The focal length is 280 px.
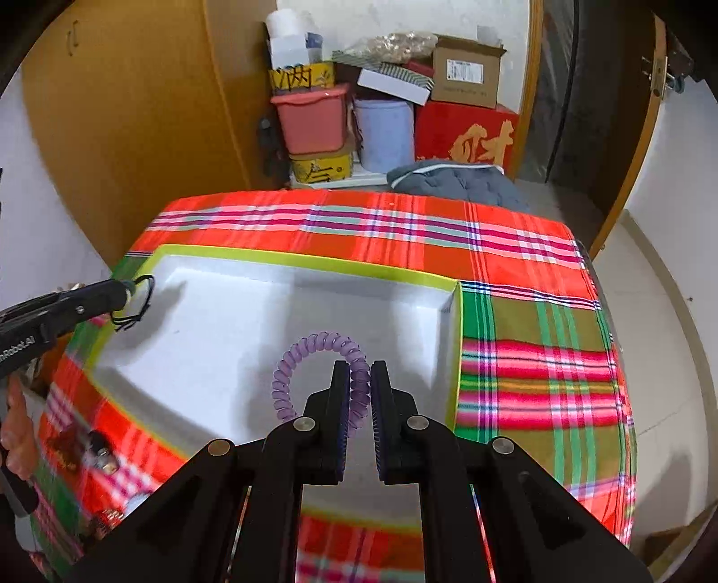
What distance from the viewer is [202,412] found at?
159 millimetres

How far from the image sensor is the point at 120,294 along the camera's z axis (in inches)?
5.21

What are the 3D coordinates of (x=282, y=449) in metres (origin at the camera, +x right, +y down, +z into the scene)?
(-0.021, 0.041, 0.066)

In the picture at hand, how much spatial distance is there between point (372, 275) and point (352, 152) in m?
0.768

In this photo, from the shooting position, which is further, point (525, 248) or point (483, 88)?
point (483, 88)

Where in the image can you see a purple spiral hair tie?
[314,354]

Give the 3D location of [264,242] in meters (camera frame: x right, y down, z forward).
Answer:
(-0.092, -0.059, 0.262)

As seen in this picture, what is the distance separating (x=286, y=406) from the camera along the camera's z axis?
12.4 cm

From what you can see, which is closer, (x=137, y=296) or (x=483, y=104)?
(x=137, y=296)

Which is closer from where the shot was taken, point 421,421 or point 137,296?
point 421,421

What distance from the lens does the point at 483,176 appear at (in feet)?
2.320

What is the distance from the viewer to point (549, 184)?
4.246 feet

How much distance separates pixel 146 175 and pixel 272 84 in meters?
0.454

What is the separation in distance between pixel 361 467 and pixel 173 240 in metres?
0.323

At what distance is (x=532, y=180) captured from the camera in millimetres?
1301

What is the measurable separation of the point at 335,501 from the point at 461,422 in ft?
0.294

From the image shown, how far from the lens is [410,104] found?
680 mm

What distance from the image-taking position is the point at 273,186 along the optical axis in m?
0.778
